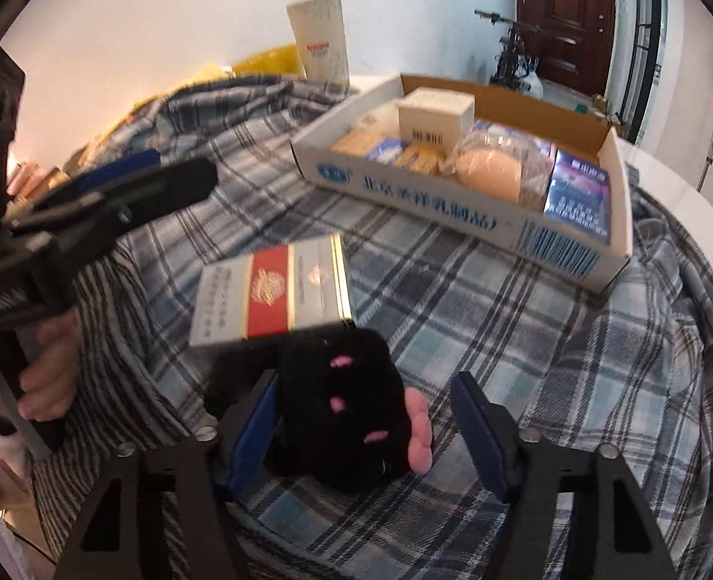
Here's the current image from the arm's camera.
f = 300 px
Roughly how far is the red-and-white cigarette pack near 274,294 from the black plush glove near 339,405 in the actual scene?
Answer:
Around 7.1 cm.
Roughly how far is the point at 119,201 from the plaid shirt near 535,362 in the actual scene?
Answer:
Around 18.2 cm.
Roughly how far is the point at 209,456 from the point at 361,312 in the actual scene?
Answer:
Around 11.0 cm.
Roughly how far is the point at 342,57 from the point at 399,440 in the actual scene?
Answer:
Around 49.0 cm.
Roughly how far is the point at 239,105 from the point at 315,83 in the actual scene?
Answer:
Around 10.6 cm.
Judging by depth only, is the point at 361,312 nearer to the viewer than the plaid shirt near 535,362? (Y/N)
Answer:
N.
